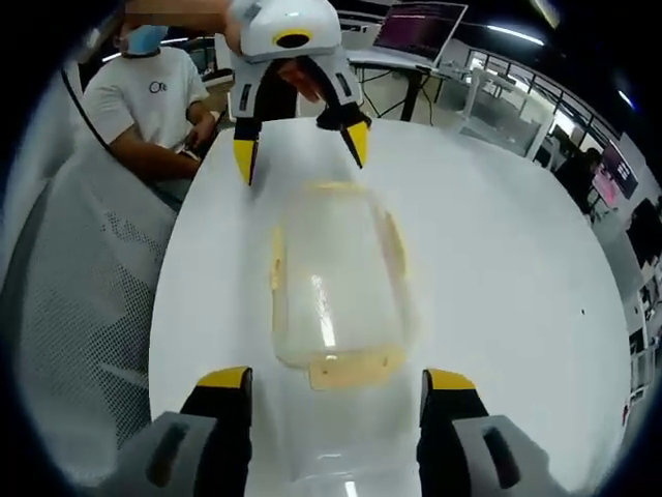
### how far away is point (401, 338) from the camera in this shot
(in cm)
Approximately 16.0 centimetres.

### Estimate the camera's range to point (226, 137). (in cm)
Approximately 32.8 centimetres.

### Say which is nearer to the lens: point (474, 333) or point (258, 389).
Point (258, 389).

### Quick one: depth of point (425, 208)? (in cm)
Approximately 24.2 centimetres.

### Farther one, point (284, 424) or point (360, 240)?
Point (360, 240).

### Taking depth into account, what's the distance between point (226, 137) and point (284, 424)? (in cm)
Approximately 44.2 centimetres.

